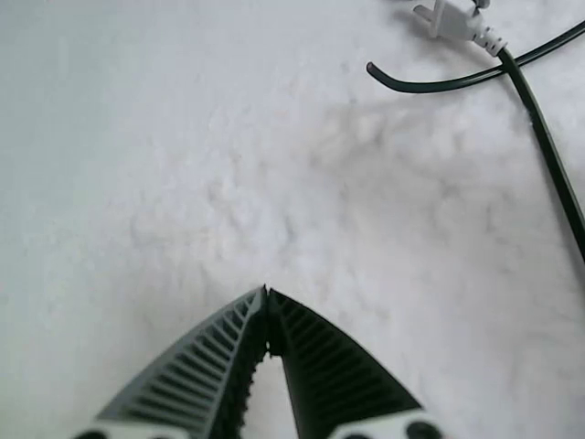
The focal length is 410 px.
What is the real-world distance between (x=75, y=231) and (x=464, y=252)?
0.215 metres

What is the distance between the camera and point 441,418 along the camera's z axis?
157mm

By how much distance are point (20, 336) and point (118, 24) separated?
0.726 ft

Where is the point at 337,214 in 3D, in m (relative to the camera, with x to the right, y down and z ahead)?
(0.022, -0.002, 0.198)

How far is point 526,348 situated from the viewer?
0.156 metres

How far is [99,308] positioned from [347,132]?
162 mm

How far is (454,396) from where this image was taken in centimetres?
15.8

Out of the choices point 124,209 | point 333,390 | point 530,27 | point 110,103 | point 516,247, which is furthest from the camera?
point 110,103

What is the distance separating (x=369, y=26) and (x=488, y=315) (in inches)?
6.44

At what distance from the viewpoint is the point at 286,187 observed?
212 mm

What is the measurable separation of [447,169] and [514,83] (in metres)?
0.051

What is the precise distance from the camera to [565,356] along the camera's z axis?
0.495 feet

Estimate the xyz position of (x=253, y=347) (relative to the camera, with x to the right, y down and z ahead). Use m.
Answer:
(-0.010, 0.033, 0.108)

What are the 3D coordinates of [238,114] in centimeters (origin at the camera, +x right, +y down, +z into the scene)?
(-3.2, -6.1, 23.9)

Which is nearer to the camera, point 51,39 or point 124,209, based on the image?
point 124,209

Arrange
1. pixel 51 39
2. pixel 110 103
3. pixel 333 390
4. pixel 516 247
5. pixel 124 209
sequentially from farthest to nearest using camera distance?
pixel 51 39 > pixel 110 103 > pixel 124 209 > pixel 516 247 > pixel 333 390

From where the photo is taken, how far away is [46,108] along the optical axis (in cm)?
29.7

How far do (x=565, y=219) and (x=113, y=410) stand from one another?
6.76 inches

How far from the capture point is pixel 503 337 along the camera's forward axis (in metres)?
0.159

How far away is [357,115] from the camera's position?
21.3 centimetres

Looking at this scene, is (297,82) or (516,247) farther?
(297,82)

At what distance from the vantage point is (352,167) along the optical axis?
204mm

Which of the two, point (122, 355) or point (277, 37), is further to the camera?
point (277, 37)
